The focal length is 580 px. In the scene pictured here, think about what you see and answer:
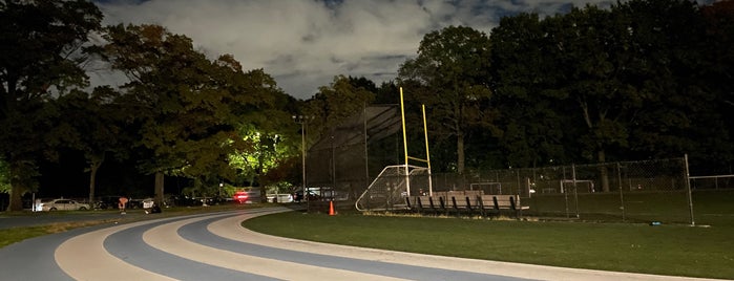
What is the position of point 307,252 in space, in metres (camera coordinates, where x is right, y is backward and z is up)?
(-1.37, -13.25, -2.56)

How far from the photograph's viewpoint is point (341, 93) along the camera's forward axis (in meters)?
61.2

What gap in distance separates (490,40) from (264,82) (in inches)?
843

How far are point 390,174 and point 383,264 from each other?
16729mm

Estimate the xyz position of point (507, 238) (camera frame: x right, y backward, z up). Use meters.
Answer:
(3.49, -14.35, -2.44)

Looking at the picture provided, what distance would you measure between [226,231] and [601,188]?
122ft

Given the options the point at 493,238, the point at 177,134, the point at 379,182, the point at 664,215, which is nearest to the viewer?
the point at 493,238

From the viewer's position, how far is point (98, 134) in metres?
42.8

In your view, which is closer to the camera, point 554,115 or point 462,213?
point 462,213

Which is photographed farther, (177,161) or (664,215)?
(177,161)

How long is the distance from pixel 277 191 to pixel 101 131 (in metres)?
27.4

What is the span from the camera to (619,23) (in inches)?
1893

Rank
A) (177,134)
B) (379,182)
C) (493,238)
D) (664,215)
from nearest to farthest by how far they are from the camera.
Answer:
(493,238) < (664,215) < (379,182) < (177,134)

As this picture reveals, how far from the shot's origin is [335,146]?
2895 cm

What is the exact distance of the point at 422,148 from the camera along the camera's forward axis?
60094 mm

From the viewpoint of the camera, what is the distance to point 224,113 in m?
44.6

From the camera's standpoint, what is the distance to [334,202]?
2872cm

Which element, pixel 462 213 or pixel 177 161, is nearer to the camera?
pixel 462 213

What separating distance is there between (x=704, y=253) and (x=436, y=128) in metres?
40.4

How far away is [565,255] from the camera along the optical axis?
1110 cm

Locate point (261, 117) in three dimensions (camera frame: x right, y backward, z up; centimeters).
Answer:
(-930, -5122, 200)

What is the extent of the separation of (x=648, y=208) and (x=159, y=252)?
22.3 metres

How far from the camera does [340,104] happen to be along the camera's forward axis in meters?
61.0
